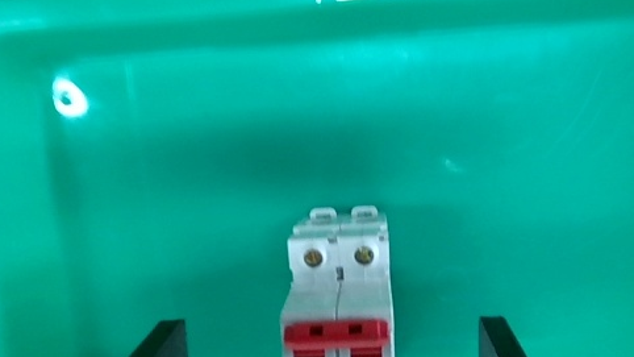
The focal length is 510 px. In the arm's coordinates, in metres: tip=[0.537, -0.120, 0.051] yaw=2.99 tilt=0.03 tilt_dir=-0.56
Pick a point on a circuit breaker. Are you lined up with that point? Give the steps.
Circuit breaker: at (338, 323)
Where the gripper would land: (332, 328)
Error right in the image ≈ 0.002 m
Error up in the image ≈ 0.004 m
Image right, in the arm's axes = (cos(yaw), sin(yaw)) = (cos(2.99), sin(2.99)) = (-0.989, 0.151)
Image up, in the arm's axes = (-sin(yaw), cos(yaw)) = (-0.151, -0.989)
Move = error right × image right + error up × image up = 0.002 × (-0.989, 0.151) + 0.004 × (-0.151, -0.989) = (-0.003, -0.004) m
Goal = tip + move = (0.537, -0.120) + (-0.003, -0.004) = (0.534, -0.124) m
Length of the move = √((-0.003)² + (-0.004)²) = 0.005 m
Lined up (within 0.02 m)? 0.005 < 0.02, so yes
